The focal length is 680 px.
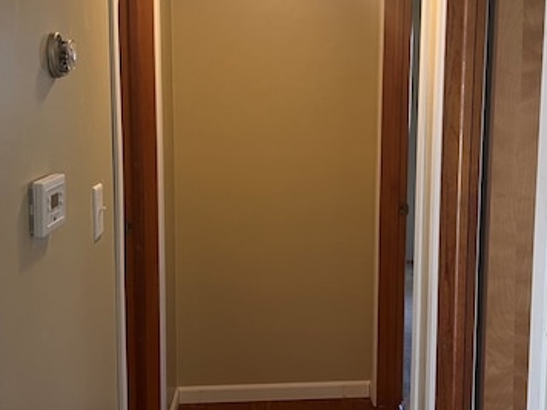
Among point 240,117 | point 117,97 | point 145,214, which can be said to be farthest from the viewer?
point 240,117

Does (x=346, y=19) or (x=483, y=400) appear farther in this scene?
(x=346, y=19)

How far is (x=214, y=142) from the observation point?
2.97 meters

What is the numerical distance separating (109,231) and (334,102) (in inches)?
60.4

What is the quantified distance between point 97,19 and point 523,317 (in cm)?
140

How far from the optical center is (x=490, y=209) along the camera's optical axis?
1909mm

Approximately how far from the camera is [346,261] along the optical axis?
10.2 feet

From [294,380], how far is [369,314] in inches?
18.2

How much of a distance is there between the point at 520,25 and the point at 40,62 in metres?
1.29

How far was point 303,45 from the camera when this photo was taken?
9.59ft

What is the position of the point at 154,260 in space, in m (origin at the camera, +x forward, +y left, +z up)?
(2.55, 0.43, -0.20)

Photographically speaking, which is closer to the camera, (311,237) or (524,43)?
(524,43)

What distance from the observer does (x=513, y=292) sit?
6.37 feet

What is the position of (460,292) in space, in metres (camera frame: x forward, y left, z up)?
(1.96, -0.55, -0.26)

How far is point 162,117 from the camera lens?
260 centimetres

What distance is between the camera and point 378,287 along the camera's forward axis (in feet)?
9.96

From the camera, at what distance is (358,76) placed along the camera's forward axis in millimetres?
2958

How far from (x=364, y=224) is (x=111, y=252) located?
1.58 metres

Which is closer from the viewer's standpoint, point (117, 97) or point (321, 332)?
point (117, 97)

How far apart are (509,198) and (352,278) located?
130 centimetres

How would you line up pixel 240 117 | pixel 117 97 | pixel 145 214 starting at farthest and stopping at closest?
pixel 240 117, pixel 145 214, pixel 117 97

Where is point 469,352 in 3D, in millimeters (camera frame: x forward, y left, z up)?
(1983, -580, -437)

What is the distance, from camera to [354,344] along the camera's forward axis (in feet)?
10.4
